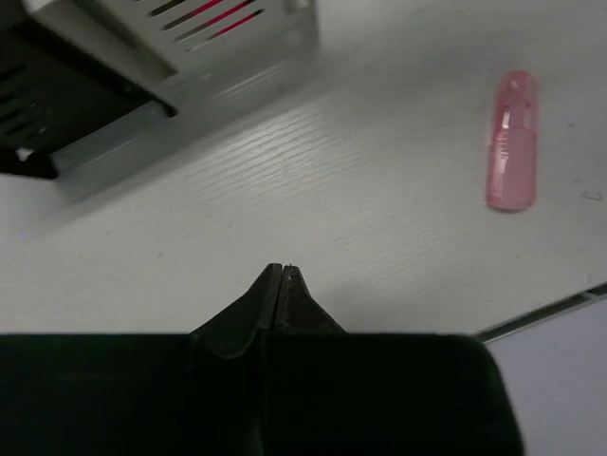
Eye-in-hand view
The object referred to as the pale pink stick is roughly 8.7 cm long.
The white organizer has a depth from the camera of 21.9 cm.
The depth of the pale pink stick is 22.6 cm.
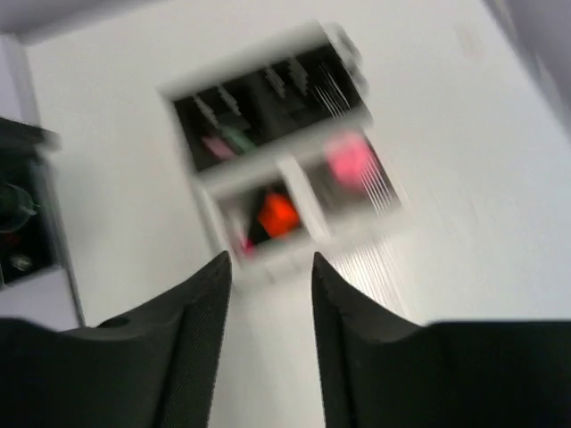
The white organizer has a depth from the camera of 34.8 cm.
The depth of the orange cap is 35.3 cm.
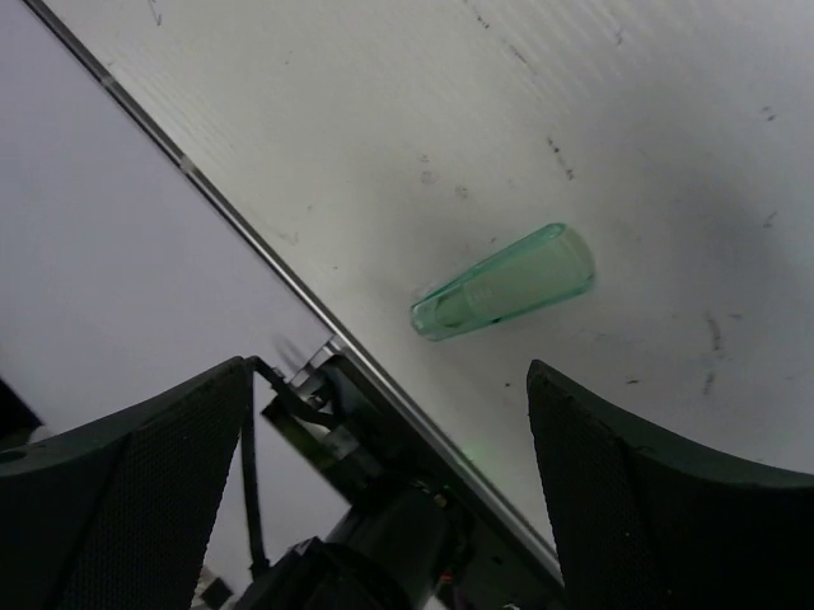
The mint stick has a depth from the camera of 19.1 cm.
